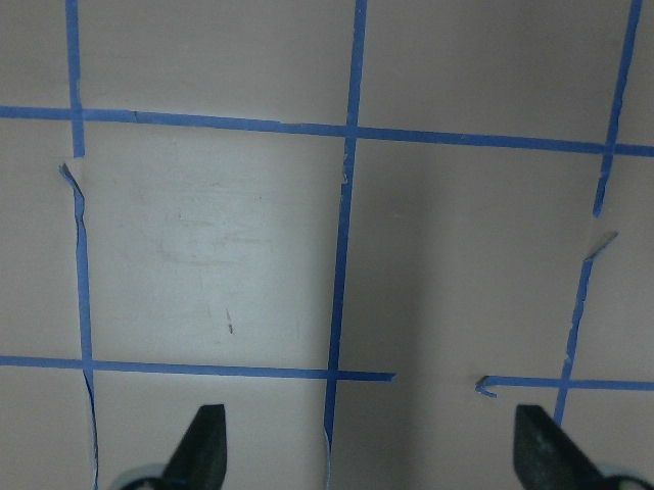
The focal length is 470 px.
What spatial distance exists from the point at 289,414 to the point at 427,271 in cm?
20.5

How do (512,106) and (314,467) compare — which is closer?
(512,106)

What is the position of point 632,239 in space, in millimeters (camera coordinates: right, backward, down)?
(293, -460, -5)

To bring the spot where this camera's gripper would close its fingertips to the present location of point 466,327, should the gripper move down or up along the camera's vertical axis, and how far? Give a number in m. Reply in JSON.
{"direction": "down", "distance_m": 0.025}

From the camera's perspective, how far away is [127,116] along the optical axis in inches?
16.34

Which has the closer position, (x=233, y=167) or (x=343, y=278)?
(x=233, y=167)

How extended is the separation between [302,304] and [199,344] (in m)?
0.109

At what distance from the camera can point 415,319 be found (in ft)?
1.539

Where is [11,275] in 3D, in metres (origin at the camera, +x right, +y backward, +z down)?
(-0.300, -0.442, 0.029)

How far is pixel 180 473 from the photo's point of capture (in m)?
0.111

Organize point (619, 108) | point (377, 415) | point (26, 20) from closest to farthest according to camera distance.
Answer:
point (26, 20)
point (619, 108)
point (377, 415)

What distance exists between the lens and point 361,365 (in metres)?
0.478

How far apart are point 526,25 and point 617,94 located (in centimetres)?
10.7

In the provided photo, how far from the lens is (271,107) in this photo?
418 millimetres

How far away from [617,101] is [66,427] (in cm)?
62.0

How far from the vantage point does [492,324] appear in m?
0.474

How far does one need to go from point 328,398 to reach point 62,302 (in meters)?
0.275

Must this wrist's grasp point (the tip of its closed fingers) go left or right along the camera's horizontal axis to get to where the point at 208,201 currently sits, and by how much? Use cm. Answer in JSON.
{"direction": "left", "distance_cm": 12.5}

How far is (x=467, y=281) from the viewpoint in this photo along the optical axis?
462 millimetres

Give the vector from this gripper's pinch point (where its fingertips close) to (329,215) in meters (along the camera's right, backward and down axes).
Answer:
(-0.014, -0.282, -0.085)

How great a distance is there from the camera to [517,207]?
0.448m

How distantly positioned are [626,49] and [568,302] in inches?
9.45

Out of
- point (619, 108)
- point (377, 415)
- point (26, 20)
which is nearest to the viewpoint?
point (26, 20)

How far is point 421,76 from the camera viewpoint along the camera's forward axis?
41.8 cm

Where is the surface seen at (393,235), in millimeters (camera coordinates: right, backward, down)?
(59, -449, -8)

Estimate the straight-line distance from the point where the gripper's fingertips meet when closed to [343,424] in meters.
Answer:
0.355
